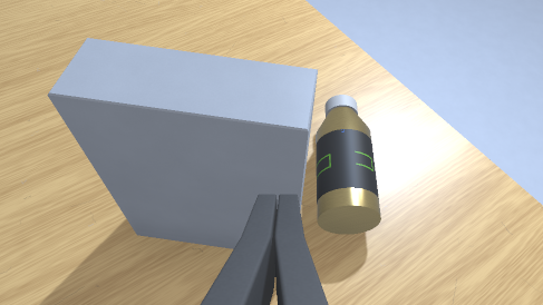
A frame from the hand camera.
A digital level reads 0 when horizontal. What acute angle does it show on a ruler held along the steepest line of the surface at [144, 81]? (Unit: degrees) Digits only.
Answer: 0
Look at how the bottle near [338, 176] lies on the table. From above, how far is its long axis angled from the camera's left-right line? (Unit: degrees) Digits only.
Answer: 87
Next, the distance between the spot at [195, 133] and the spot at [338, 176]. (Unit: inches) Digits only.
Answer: 5.3
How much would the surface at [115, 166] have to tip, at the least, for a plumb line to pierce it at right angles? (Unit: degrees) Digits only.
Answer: 90
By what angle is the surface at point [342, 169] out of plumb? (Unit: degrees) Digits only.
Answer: 74
